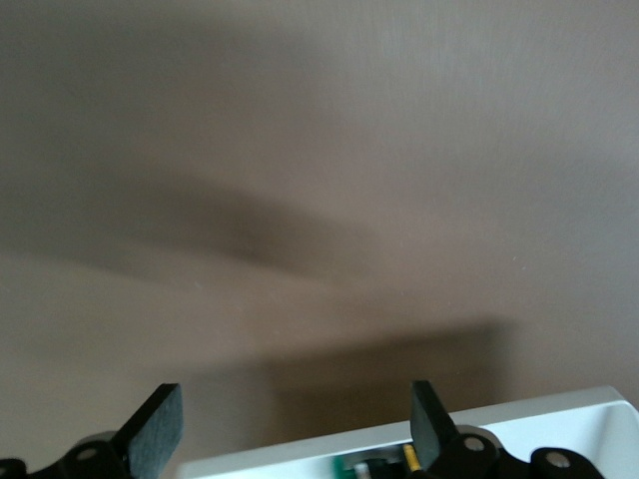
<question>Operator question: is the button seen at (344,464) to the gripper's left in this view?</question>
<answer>No</answer>
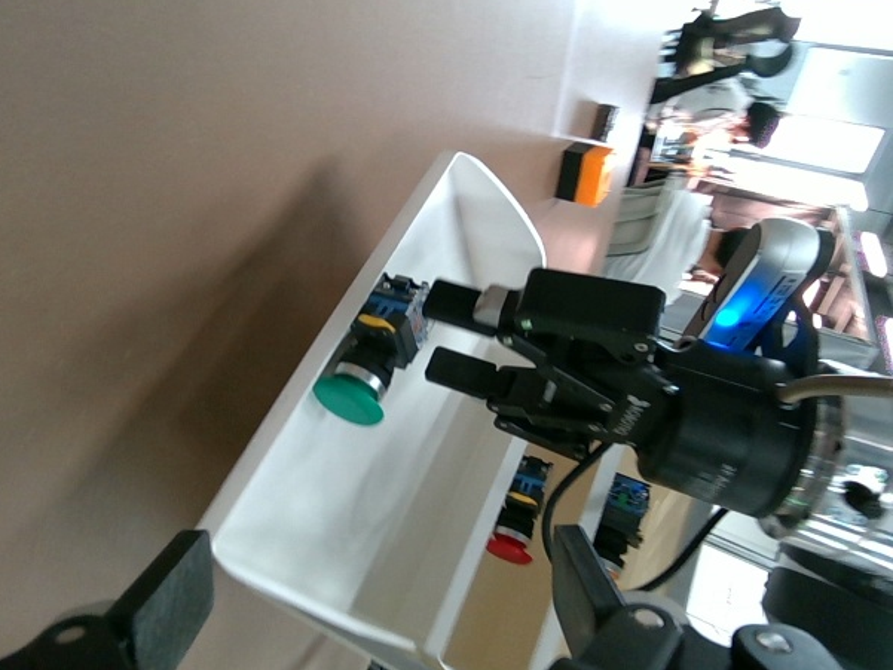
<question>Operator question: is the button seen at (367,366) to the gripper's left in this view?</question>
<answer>Yes</answer>
